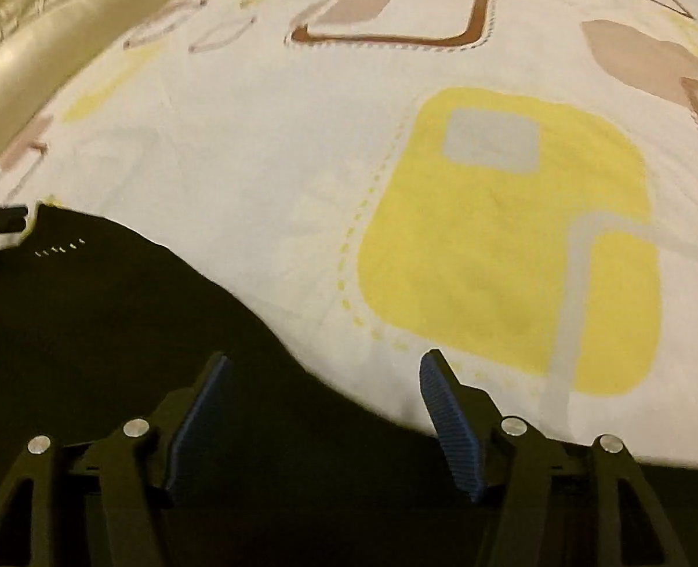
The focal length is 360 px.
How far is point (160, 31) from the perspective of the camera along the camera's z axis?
2.123 feet

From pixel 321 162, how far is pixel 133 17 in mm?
1145

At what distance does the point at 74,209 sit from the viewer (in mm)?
327

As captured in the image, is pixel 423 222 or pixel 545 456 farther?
pixel 423 222

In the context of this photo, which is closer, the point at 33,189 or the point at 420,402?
the point at 420,402

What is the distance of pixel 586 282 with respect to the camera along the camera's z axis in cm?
16.5

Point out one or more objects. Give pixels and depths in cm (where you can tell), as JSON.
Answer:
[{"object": "cream tufted headboard", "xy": [37, 20]}, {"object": "white bedspread", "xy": [269, 124], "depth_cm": 29.2}]

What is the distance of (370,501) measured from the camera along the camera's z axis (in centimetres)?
13.1

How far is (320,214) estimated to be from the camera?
0.744 feet

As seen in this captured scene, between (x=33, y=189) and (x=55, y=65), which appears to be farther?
(x=55, y=65)

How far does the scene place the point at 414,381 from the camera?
167mm

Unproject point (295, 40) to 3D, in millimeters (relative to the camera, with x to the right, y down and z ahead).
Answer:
(-64, -312, 377)

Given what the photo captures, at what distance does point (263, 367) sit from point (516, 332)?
0.423 ft

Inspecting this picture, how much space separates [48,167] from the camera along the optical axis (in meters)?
0.439

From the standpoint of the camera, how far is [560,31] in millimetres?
281

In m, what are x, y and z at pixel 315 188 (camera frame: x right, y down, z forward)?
(-0.023, -0.066, 0.240)

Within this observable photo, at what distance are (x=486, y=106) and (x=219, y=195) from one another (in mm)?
225

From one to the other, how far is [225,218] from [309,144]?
8.8 centimetres
